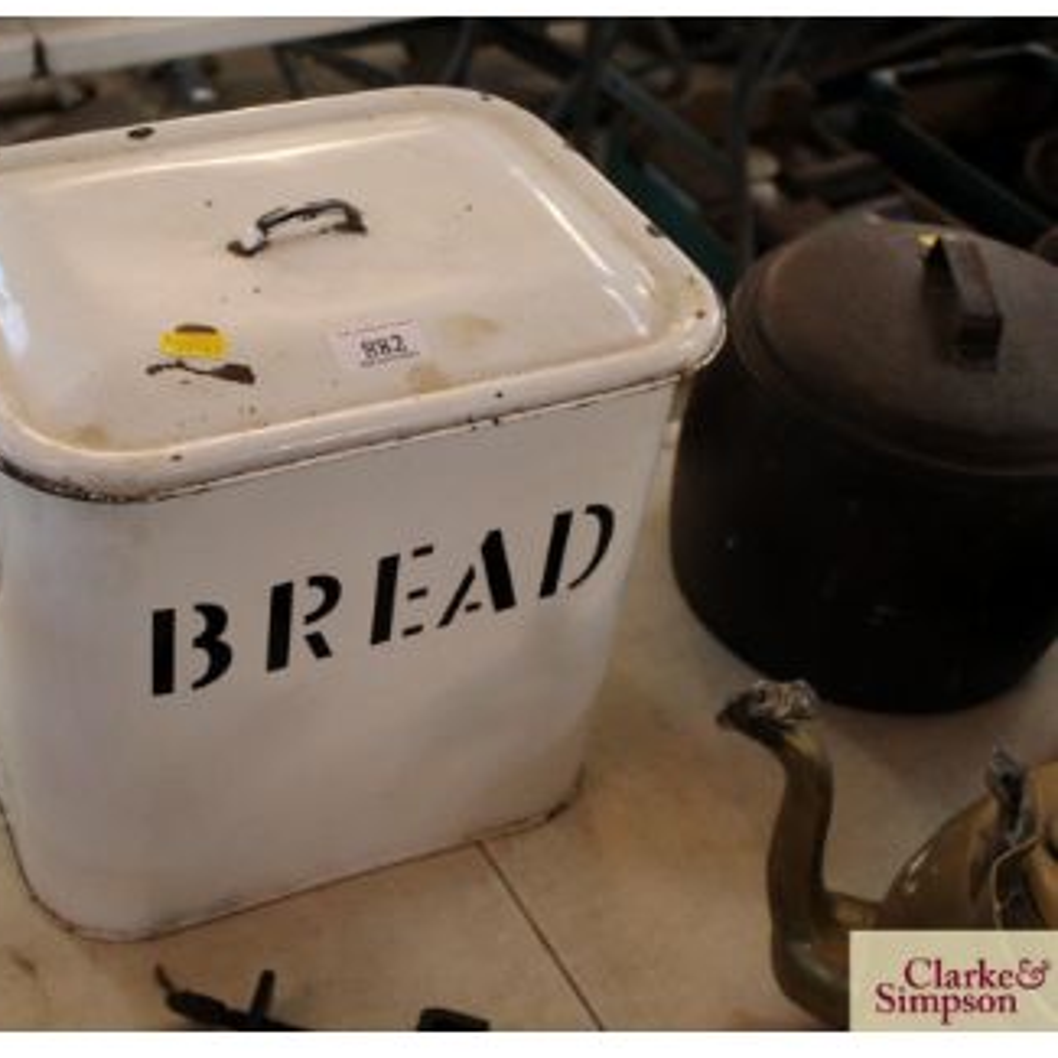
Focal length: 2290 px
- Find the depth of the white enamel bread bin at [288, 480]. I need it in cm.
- Roughly 89.0cm.
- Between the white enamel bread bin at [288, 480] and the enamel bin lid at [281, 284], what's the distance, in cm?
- Roughly 9.0cm.
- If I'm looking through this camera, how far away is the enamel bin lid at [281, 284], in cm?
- Roughly 93.0cm.
